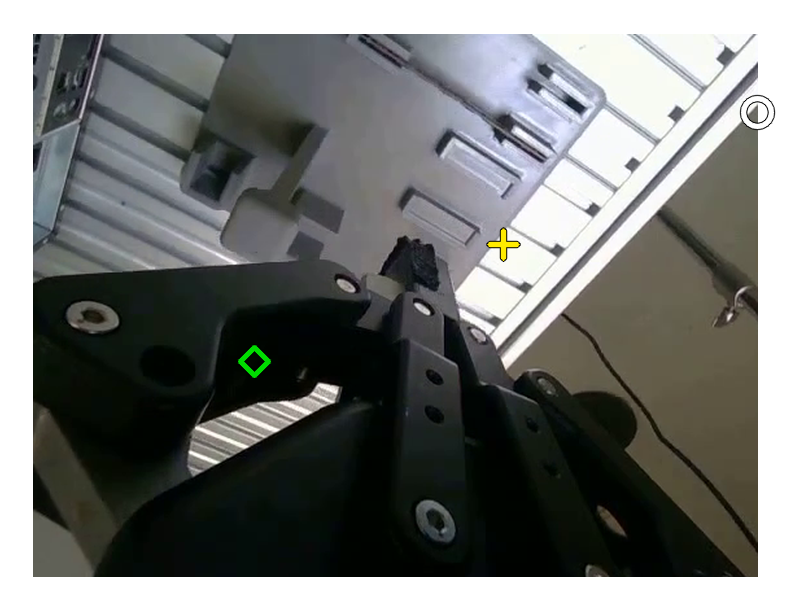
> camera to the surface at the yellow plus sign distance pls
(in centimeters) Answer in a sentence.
The surface at the yellow plus sign sits 38.6 centimeters from the camera.
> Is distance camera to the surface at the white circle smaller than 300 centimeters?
yes
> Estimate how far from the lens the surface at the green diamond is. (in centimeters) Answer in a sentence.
Seen from the camera, the surface at the green diamond lies at a depth of 9.7 centimeters.
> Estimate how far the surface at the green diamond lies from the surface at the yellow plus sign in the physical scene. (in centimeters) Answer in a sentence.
The distance from the surface at the yellow plus sign to the surface at the green diamond is 31.4 centimeters.
